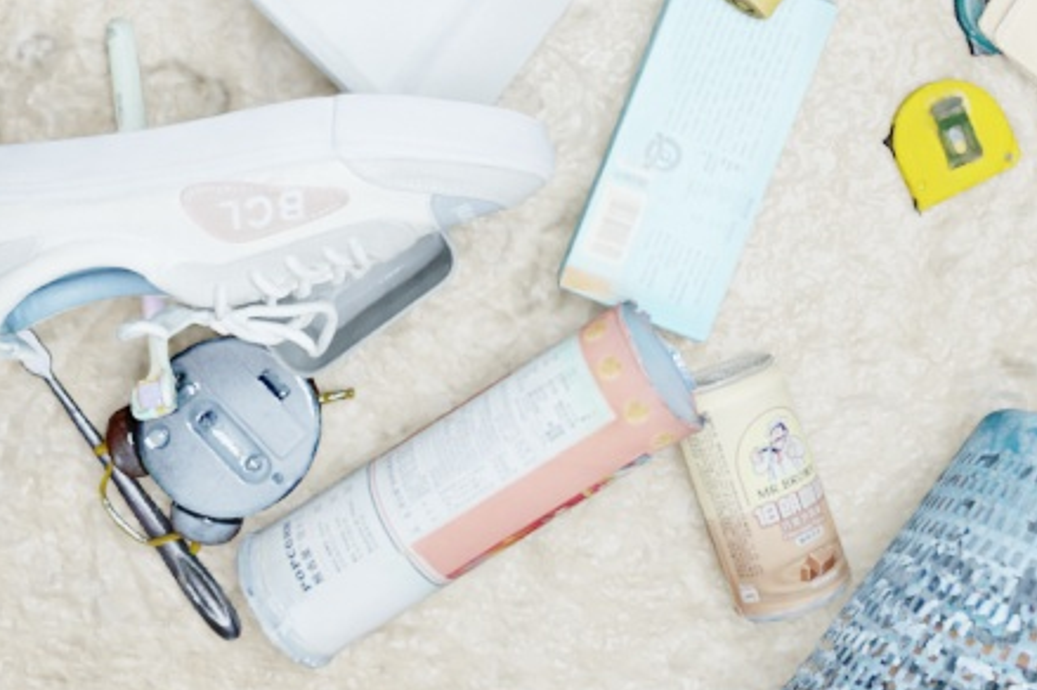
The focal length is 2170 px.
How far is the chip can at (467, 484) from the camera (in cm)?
98.1
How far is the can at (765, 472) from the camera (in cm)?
102.1
